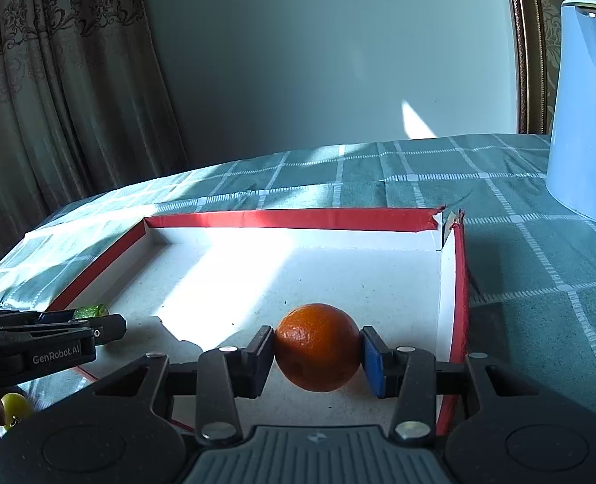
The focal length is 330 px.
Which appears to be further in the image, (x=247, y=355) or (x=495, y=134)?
(x=495, y=134)

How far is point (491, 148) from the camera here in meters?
0.422

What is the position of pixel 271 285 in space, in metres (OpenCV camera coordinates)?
(-0.021, 0.033, 0.253)

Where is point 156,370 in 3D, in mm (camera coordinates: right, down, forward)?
(-38, 33, 77)

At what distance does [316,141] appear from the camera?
105.9 cm

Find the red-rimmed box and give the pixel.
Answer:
(293, 218)

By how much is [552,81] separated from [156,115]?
1.337 meters

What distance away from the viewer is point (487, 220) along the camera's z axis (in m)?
0.269

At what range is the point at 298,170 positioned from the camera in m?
0.457

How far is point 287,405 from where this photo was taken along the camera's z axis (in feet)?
0.545

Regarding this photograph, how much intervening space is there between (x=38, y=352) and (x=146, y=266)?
20.0 centimetres

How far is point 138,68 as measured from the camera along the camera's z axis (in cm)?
105.2

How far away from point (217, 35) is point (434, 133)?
31.10 inches

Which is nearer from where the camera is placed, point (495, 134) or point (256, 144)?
point (495, 134)

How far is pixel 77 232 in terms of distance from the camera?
465mm

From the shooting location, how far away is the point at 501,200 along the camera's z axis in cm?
29.4

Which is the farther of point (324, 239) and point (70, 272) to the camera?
point (70, 272)

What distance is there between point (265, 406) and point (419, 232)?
0.165 metres
